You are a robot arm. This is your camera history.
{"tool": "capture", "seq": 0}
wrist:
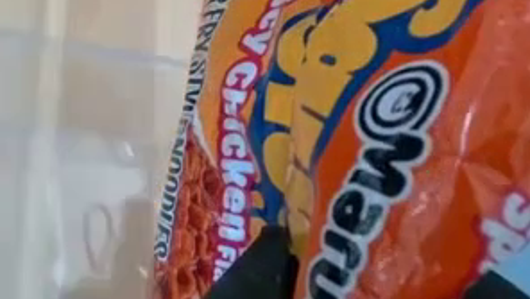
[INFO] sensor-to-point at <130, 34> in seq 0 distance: 12.1 inches
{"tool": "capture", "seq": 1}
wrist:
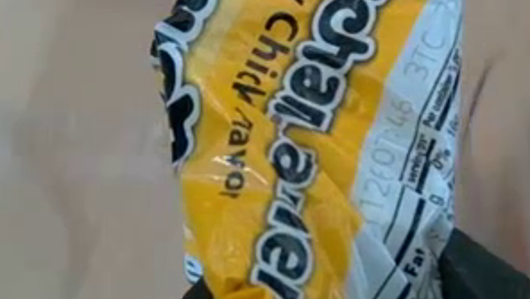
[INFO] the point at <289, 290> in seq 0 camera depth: 3.3 inches
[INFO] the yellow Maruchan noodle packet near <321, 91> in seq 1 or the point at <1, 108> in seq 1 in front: The yellow Maruchan noodle packet near <321, 91> in seq 1
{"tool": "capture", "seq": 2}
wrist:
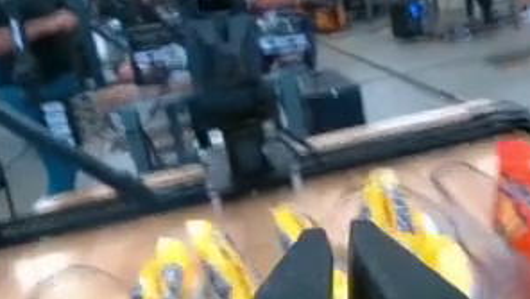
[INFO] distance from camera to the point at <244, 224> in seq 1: 2.9 inches
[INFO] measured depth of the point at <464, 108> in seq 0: 2.6 inches
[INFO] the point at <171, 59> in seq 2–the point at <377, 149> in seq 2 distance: 12.5 inches
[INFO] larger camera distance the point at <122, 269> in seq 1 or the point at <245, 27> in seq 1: The point at <122, 269> in seq 1
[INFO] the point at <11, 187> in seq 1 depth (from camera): 9.1 inches
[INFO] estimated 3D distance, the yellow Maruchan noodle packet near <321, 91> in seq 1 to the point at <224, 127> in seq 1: 0.6 inches
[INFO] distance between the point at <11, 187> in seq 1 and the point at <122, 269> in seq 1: 2.3 inches
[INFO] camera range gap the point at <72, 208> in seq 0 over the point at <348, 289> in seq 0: 8.0 inches
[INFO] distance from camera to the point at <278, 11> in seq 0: 4.6 inches
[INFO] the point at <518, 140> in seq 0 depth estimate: 2.6 inches
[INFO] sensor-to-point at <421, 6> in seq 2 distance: 187.4 inches
